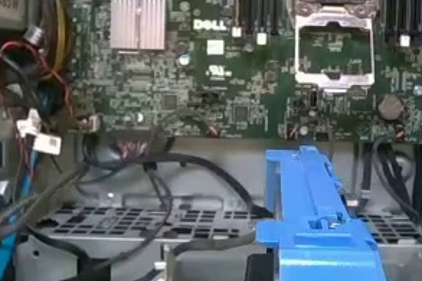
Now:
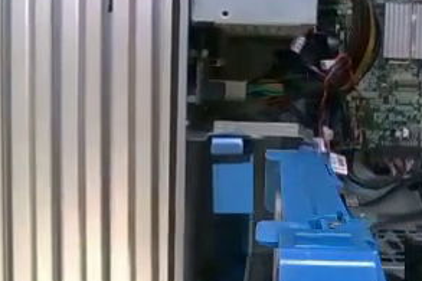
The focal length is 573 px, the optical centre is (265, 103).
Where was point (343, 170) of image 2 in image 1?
[54, 150]
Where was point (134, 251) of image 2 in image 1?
out of view
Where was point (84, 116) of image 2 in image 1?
out of view
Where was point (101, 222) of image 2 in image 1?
out of view
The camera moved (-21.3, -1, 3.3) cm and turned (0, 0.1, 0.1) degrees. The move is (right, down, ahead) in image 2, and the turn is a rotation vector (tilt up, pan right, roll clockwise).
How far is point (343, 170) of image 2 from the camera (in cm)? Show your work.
Same point in image 1: (54, 150)
Lens distortion: small
With the camera's turn undone = (54, 150) rotated by (0, -0.1, -0.1) degrees = (53, 150)
Shift in x = 53 - 343 = -290 px
Pixels from centre = 53 - 265 = -212 px
Depth = (focal length · move right - pixels from centre · move ahead) / shift = (573 · (-21.3) - (-212) · 3.3) / (-290) = (-12204.9 - (-699.6)) / (-290) = -11505.3 / (-290) = 39.7 cm
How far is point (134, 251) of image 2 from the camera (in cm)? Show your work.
Same point in image 1: out of view, so can't triangulate
Estimated depth ≈ 47.5 cm
